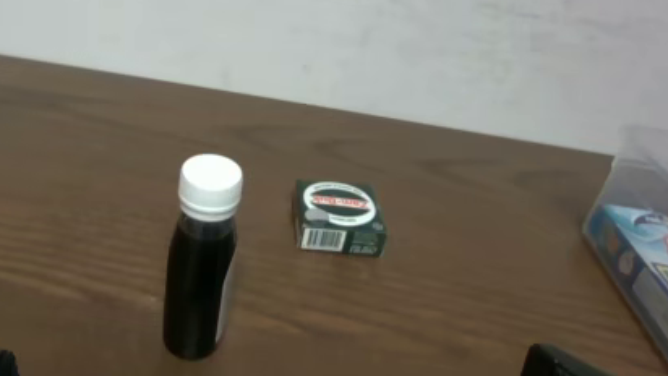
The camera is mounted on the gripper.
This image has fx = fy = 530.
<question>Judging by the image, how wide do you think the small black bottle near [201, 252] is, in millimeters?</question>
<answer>About 32 millimeters.</answer>
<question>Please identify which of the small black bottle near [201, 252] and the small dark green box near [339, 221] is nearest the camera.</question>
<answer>The small black bottle.</answer>
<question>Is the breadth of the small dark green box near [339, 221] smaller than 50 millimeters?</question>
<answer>No.</answer>
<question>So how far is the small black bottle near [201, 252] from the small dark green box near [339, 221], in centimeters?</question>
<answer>About 15.1 centimeters.</answer>
